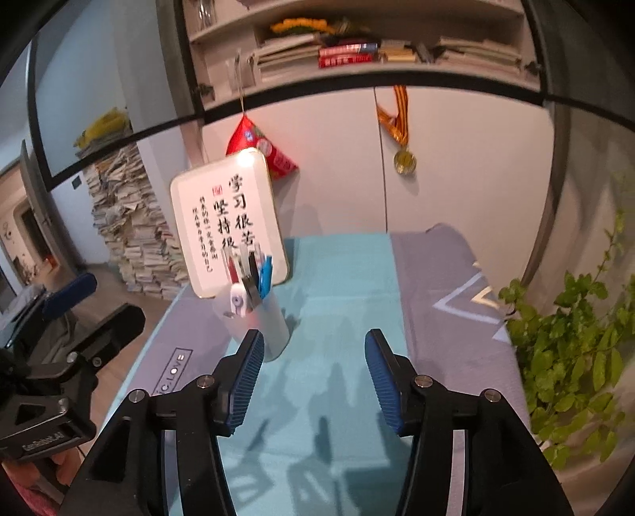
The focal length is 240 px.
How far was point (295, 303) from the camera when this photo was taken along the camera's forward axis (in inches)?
15.22

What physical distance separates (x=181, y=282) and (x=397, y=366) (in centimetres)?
128.2

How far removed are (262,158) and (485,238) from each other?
674 mm

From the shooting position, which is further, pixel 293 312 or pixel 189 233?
pixel 189 233

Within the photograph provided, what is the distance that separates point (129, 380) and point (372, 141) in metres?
0.736

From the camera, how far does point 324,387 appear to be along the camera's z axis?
267 millimetres

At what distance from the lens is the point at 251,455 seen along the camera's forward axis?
0.205 m

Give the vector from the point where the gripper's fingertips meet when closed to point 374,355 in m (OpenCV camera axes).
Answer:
(0.025, 0.001, -0.027)

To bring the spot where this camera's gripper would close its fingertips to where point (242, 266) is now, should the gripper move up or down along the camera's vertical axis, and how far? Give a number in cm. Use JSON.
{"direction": "up", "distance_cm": 4.2}

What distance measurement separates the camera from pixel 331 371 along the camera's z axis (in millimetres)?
283

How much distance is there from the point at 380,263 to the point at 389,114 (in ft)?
1.249

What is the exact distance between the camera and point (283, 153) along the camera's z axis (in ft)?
2.021

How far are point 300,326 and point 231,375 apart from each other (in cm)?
27.4

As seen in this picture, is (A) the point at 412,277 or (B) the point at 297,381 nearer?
(B) the point at 297,381

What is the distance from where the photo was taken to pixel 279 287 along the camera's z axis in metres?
0.422

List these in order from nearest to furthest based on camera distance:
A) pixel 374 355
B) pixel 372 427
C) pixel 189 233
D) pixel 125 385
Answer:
pixel 374 355 → pixel 372 427 → pixel 125 385 → pixel 189 233

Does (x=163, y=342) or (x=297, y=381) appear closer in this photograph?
(x=297, y=381)

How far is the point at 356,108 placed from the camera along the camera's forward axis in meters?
0.503

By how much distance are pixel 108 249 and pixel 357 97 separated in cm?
172.2

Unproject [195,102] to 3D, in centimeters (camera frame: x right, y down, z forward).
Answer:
(-36.5, -51.5, 54.8)

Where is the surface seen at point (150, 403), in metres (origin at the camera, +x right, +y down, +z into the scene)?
(-0.057, 0.045, 0.061)

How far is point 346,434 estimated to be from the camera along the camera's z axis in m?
0.216

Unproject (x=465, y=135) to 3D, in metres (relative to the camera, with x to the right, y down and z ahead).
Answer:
(0.381, -0.346, 0.465)

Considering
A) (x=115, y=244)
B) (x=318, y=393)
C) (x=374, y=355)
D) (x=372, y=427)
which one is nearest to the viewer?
(x=374, y=355)

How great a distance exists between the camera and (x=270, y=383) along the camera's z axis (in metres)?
0.282

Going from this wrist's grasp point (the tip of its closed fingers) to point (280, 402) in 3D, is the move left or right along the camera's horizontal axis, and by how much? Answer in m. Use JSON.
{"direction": "left", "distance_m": 0.043}

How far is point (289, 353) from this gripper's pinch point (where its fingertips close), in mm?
203
